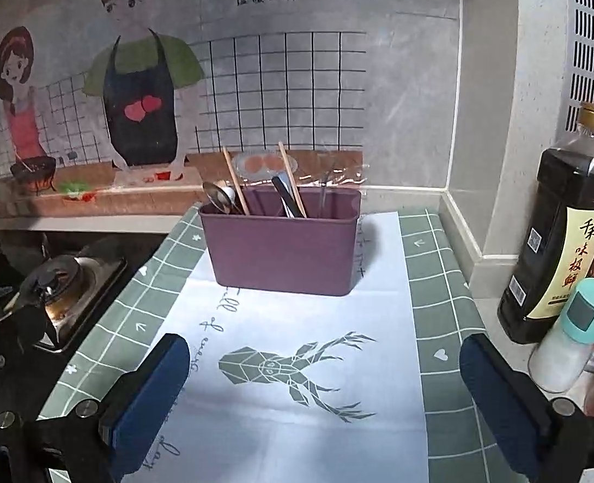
From the viewpoint of this photo, point (410, 267) is 0.44 m away.
Comparing point (540, 36) with point (355, 266), the object at greater depth is point (355, 266).
In camera coordinates, point (379, 307) has a depth of 0.39 m.
Point (64, 277) sits 0.42 m from the camera.
The scene depth at point (287, 451) is 0.25 m.
